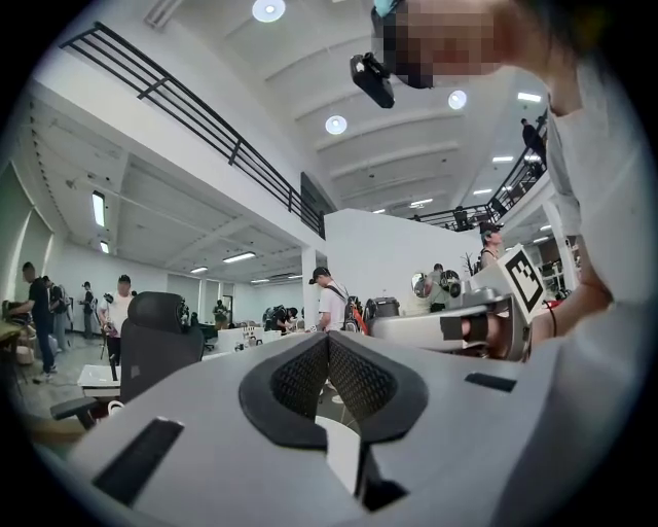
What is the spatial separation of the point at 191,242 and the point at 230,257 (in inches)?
40.23

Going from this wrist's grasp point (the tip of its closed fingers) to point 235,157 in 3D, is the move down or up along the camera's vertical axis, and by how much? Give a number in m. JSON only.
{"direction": "up", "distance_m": 1.631}

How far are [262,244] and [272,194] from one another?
1.41 m

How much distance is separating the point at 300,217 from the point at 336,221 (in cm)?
116.4

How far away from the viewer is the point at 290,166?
3.64 meters

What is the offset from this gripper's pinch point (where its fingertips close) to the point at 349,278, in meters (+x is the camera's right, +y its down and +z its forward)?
(0.521, 0.383, 3.664)

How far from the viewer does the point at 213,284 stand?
5.08m

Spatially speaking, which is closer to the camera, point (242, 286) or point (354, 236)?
point (354, 236)

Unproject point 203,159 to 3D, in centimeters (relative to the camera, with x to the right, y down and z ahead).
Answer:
(-135.0, -110.5, 122.4)

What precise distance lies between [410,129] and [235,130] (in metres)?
5.11

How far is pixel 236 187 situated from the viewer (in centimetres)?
168.7

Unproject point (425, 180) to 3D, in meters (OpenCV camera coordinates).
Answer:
(4.324, -3.557, 5.752)

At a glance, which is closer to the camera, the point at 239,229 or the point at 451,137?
the point at 239,229

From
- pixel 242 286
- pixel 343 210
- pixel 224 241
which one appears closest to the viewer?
pixel 224 241

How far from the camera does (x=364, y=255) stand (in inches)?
149.17

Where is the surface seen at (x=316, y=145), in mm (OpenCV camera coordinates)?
(-378, -3819, 4434)

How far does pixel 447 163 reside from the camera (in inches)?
186.01

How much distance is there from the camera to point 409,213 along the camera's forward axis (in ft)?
23.39

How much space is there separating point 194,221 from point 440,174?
8.52 m

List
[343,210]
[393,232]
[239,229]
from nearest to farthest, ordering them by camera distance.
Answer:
[239,229]
[393,232]
[343,210]

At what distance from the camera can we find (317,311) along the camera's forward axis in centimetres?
298.8

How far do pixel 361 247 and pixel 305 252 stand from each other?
1436 mm

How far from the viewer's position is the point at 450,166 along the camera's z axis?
483.8 cm

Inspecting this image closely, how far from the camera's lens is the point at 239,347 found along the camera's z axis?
148.5 cm

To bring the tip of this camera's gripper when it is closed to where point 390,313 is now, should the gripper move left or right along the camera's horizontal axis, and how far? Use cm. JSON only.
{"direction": "right", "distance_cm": 110.9}

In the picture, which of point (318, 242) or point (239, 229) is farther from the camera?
point (318, 242)

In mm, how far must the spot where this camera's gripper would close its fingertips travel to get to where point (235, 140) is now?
2999
